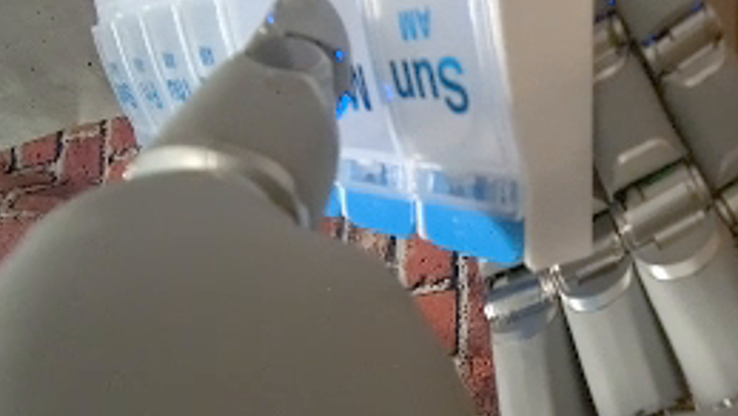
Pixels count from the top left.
point (29,66) observed depth = 44.1 in
depth at point (41,75) = 44.4 in
point (66,178) distance to camera = 39.4 in
point (38,35) depth value = 42.7 in
point (38,35) → point (41,75) length = 2.5 in
